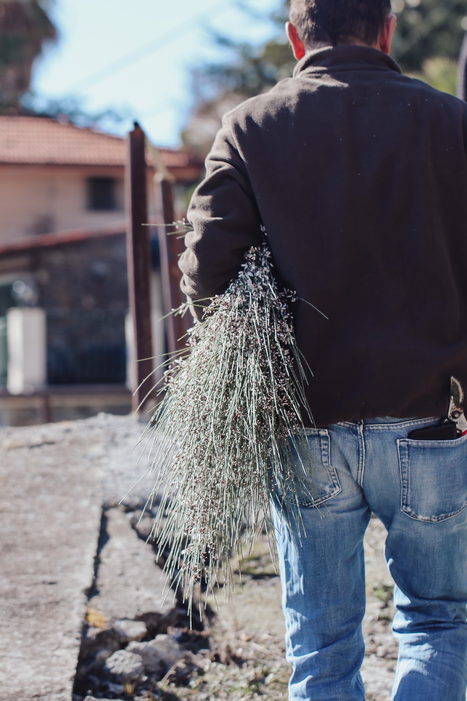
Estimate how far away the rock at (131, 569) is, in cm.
376.9
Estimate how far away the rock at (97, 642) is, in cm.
354.5
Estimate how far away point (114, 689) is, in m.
3.438
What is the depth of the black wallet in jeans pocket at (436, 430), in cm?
299.1
